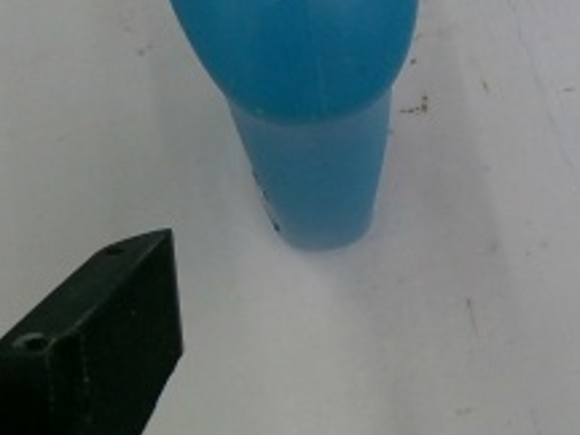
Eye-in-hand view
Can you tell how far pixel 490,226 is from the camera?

9.9 inches

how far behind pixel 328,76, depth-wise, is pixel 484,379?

4.9 inches

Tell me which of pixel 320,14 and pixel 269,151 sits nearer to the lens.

pixel 320,14

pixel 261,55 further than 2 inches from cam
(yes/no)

yes

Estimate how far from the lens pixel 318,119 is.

4.6 inches

